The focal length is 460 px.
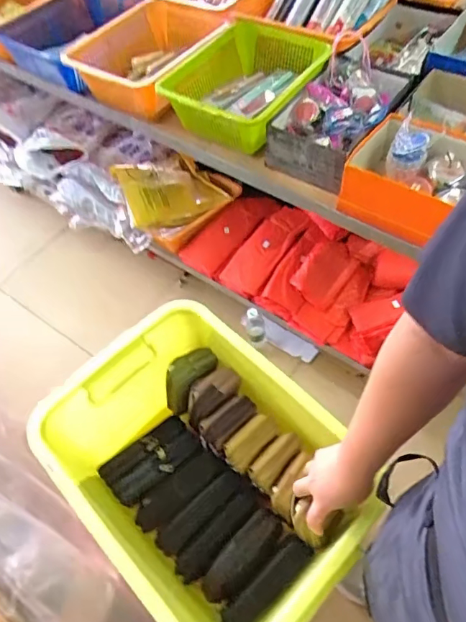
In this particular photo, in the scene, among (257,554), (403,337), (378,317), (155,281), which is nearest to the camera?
(403,337)

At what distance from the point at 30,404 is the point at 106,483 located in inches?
37.48

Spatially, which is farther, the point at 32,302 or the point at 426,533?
the point at 32,302

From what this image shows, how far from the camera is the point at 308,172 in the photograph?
1.014m

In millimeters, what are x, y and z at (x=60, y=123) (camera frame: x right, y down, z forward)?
(-682, -737, 1842)

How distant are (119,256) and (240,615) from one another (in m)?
1.523

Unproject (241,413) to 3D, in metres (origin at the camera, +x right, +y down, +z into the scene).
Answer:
(0.015, 0.190, 0.839)

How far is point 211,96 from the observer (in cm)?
111.0

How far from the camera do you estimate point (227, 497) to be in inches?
32.59

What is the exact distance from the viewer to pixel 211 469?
2.779ft

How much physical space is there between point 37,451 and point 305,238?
1.056 m

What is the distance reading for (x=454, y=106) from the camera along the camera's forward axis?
0.966 metres

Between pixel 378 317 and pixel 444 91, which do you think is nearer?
pixel 444 91

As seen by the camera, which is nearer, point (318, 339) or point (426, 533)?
point (426, 533)

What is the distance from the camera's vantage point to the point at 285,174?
1.025m

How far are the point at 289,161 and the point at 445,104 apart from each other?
348 millimetres

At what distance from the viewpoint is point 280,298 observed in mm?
1420

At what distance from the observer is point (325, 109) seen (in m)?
1.027

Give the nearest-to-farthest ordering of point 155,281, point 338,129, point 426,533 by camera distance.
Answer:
point 426,533 → point 338,129 → point 155,281

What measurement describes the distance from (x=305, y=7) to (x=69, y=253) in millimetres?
1259

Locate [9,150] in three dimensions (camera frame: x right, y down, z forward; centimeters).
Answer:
(-94.4, -67.4, 197.6)

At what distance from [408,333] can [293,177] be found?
653 millimetres

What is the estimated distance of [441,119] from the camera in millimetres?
942
